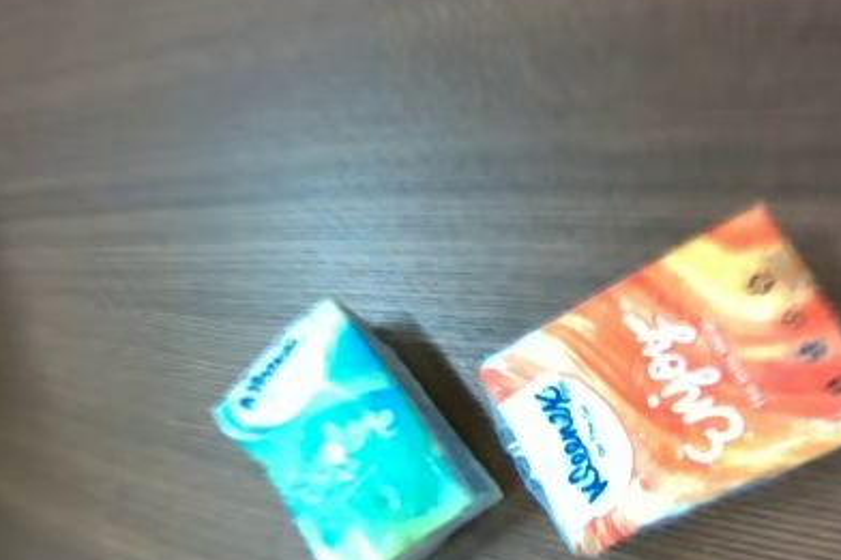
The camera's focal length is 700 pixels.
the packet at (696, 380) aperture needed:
5.1 cm
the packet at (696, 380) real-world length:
7.3 cm
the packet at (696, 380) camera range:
14.9 cm
